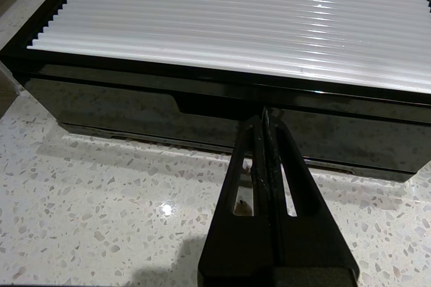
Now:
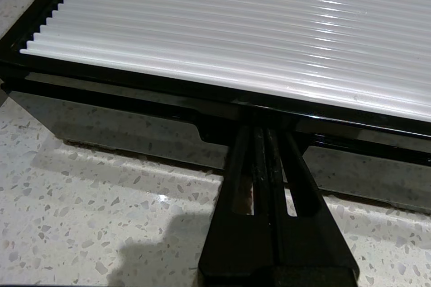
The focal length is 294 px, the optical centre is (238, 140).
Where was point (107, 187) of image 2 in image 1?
[103, 169]
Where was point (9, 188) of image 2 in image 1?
[18, 173]
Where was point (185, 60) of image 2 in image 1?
[163, 48]
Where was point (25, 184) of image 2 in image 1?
[32, 170]
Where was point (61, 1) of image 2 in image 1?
[60, 7]
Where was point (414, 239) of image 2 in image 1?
[376, 201]
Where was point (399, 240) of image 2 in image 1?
[363, 203]
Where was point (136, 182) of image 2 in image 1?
[130, 164]
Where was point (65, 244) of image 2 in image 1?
[68, 217]
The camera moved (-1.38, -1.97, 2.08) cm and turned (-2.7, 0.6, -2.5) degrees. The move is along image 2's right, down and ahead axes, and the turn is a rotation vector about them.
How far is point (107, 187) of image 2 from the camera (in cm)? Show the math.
In image 1: (103, 169)
Lens distortion: small
Without the rotation = (103, 169) rotated by (2.7, -0.6, 2.5) degrees = (99, 149)
Disparity in y = 149 - 187 = -38 px
Pixels from centre = 149 - 140 = 9 px
Depth = (focal length × move down - pixels from centre × move ahead) / disparity = (294 × (-1.97) - 9 × 2.08) / (-38) = (-579.18 - 18.72) / (-38) = -597.9 / (-38) = 15.7 cm
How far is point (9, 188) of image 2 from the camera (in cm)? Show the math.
In image 1: (18, 173)
Lens distortion: small
Without the rotation = (18, 173) rotated by (2.7, -0.6, 2.5) degrees = (13, 150)
Disparity in y = 150 - 188 = -38 px
Pixels from centre = 150 - 140 = 10 px
Depth = (focal length × move down - pixels from centre × move ahead) / disparity = (294 × (-1.97) - 10 × 2.08) / (-38) = (-579.18 - 20.8) / (-38) = -599.98 / (-38) = 15.8 cm
